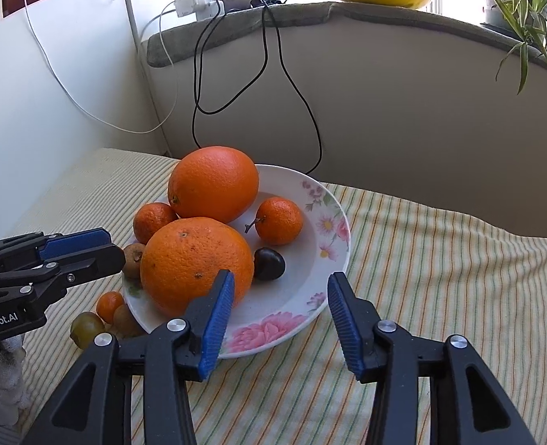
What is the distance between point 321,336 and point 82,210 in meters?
0.348

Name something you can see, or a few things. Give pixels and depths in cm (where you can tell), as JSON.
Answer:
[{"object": "small brown fruit", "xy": [135, 254], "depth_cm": 15.9}, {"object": "floral plate", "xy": [331, 266]}, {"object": "dark plum", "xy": [269, 264], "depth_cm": 16.8}]

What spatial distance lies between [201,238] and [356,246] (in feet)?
0.404

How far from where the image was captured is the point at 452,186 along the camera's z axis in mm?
358

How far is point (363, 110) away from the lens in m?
0.351

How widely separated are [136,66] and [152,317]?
0.583 meters

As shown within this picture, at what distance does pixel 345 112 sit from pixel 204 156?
0.934 ft

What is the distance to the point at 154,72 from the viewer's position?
454mm

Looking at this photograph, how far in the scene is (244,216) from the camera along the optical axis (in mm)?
226

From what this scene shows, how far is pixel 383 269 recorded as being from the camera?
17.8 centimetres

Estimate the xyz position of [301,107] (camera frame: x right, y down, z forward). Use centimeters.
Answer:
(4.8, -19.5, 39.5)

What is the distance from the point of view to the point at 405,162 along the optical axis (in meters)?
0.377

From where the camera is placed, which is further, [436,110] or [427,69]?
[436,110]

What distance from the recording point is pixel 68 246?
13.3 cm

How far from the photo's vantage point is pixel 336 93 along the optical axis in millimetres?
351

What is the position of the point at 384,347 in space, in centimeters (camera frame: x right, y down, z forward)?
(3.6, 4.1, 6.9)

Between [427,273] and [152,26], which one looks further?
[152,26]

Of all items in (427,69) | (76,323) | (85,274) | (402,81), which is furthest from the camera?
(402,81)
